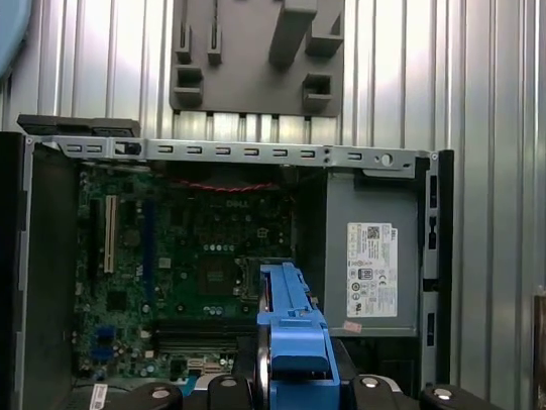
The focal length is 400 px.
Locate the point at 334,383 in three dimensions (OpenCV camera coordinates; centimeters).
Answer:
(1.8, 5.1, 11.5)

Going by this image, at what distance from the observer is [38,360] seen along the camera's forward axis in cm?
33.6

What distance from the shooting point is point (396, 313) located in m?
0.334

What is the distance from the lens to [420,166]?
0.328m

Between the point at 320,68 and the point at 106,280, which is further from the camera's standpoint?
the point at 320,68

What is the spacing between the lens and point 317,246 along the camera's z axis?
1.178 ft

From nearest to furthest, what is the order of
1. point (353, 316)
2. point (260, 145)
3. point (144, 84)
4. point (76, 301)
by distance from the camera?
point (260, 145)
point (353, 316)
point (76, 301)
point (144, 84)

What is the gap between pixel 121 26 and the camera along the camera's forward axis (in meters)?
0.471

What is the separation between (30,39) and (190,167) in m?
0.310

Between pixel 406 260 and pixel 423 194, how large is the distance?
0.056 meters

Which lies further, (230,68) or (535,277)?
(535,277)

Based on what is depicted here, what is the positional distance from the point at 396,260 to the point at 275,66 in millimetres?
278

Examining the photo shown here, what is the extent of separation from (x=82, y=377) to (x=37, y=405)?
0.109 m

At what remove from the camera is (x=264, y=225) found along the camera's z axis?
466mm

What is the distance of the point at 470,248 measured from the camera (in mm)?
509

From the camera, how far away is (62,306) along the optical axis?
0.400 m

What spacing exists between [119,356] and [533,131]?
58.2cm

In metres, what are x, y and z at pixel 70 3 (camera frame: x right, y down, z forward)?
(-0.243, -0.242, 0.465)

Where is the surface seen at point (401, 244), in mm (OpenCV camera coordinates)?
(107, 33, 335)

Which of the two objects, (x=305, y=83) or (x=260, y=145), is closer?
(x=260, y=145)

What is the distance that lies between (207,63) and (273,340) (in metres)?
0.417

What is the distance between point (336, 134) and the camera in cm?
49.6

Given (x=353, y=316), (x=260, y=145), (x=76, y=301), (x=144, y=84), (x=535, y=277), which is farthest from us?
(x=535, y=277)
